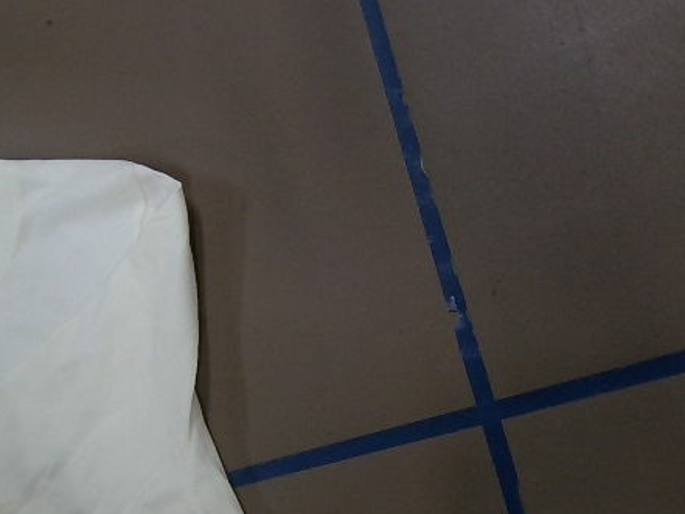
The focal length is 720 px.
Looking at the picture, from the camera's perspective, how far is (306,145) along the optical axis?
0.416m

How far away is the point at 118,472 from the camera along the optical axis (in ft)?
1.429

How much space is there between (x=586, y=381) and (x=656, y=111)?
13.5 cm

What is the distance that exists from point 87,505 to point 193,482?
3.36 inches

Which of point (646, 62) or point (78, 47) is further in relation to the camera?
point (78, 47)

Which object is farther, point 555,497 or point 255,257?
point 255,257

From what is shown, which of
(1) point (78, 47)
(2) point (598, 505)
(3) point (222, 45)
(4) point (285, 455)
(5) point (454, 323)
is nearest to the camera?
(2) point (598, 505)

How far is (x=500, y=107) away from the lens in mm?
375

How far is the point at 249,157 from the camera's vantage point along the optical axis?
43.0 centimetres

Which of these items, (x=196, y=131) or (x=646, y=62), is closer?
(x=646, y=62)

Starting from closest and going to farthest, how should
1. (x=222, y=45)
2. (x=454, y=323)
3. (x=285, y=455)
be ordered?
(x=454, y=323) < (x=285, y=455) < (x=222, y=45)

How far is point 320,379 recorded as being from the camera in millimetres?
397

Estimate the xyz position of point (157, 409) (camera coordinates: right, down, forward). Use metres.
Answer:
(-0.111, 0.091, 0.432)

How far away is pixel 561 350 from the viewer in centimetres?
35.0

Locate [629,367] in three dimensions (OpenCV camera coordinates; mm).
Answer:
(137, 53, 338)

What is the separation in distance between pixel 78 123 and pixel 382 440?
0.288 metres

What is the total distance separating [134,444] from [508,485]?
0.737 feet

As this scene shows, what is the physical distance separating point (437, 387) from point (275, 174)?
6.07 inches

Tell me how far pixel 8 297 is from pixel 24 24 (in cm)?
18.9

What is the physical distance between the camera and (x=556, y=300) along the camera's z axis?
353 mm

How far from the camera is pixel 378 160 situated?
39.8cm

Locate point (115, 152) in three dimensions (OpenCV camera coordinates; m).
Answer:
(-0.145, -0.067, 0.468)

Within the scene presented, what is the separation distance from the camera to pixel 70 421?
0.457 m
